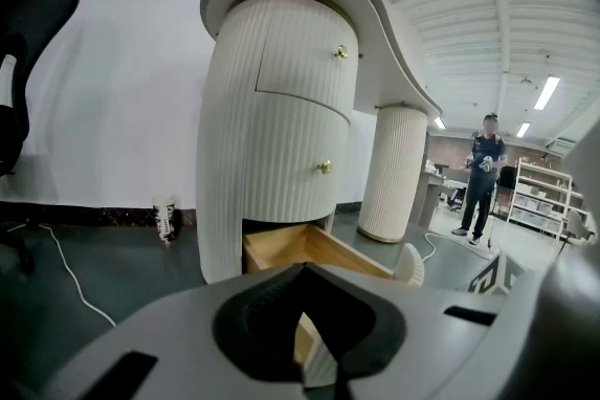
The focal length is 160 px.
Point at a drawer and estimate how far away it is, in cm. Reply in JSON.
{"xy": [294, 135], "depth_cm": 25.5}
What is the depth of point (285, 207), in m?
0.281
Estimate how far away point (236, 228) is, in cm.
28.3
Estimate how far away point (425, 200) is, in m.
1.407
